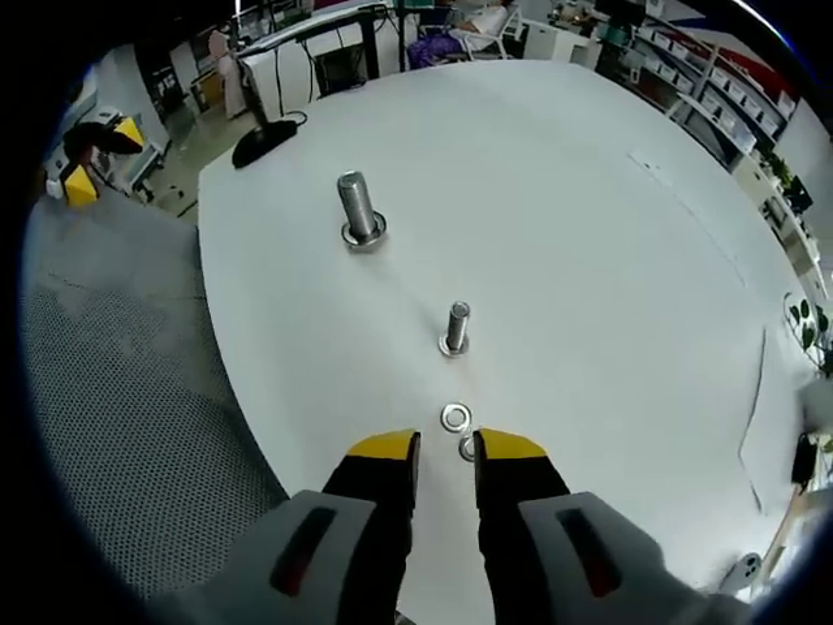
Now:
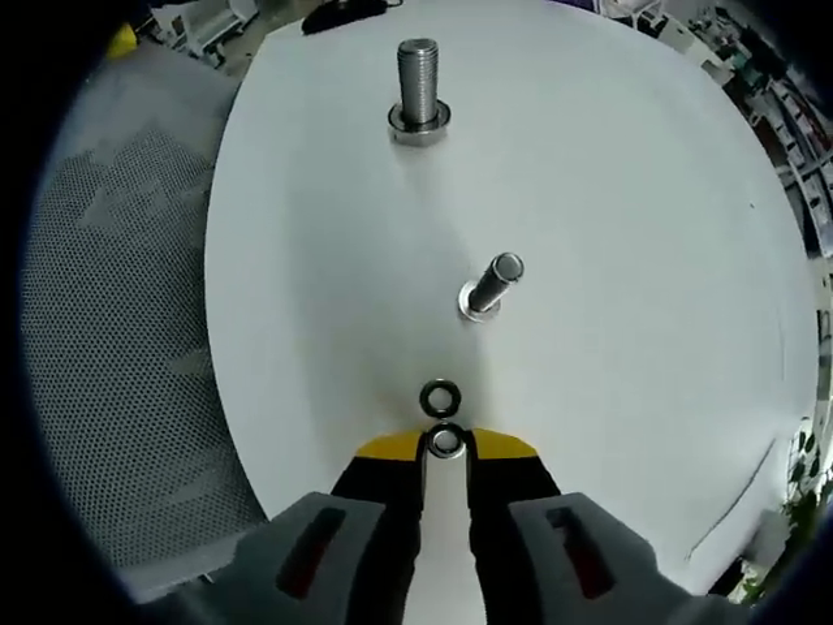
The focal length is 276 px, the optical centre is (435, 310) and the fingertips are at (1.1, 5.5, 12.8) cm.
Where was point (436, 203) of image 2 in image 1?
[398, 287]
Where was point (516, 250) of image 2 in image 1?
[464, 299]
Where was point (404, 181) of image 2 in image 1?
[367, 277]
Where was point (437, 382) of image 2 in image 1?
[450, 406]
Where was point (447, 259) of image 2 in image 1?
[419, 323]
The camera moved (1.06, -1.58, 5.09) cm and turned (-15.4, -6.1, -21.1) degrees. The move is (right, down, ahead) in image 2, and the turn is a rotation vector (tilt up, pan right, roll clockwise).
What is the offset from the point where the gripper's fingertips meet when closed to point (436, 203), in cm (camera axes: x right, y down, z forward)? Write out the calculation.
Match in image 1: (398, 287)
Lens distortion: small
Corrected for the turn = (398, 287) rotated by (15.4, 6.1, 21.1) degrees = (451, 203)
Shift in x = 451 − 436 = 15 px
Pixels from centre = 451 − 435 = 16 px
Depth = (focal length × move right − pixels from centre × move ahead) / shift = (276 × 1.06 − 16 × 5.09) / 15 = (292.56 − 81.44) / 15 = 211.12 / 15 = 14.1 cm
Right of the camera ≈ 0.1 cm
Down from the camera ≈ -5.8 cm
Offset = (right, down, depth) − fingertips = (0.1, -5.8, 14.1) − (1.1, 5.5, 12.8) = (-1.0, -11.3, 1.3) cm
Between the fingers? no
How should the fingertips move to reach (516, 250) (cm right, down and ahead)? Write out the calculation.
Match in image 1: (464, 299)
Lens distortion: small
Corrected for the turn = (464, 299) rotated by (15.4, 6.1, 21.1) degrees = (512, 241)
Shift in y = 241 − 250 = -9 px, too small to triangulate
Depth by eye ≈ 13.6 cm
Right of the camera ≈ 4.2 cm
Down from the camera ≈ -3.1 cm
Offset = (right, down, depth) − fingertips = (4.2, -3.1, 13.6) − (1.1, 5.5, 12.8) = (3.1, -8.6, 0.8) cm
Between the fingers? no
